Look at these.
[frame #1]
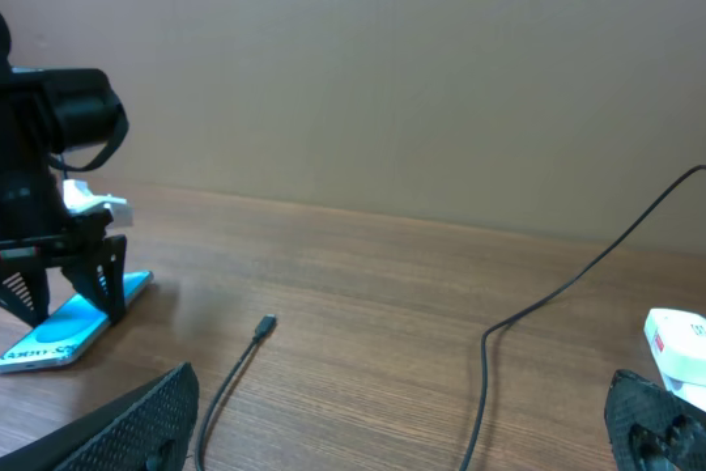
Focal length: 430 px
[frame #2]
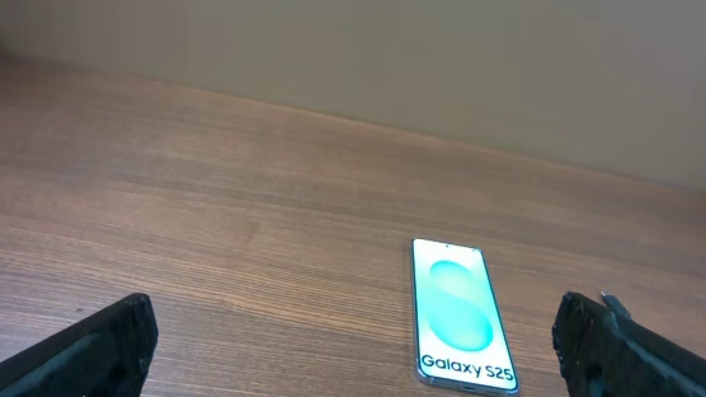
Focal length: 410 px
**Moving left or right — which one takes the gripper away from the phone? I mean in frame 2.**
left

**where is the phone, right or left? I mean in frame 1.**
left

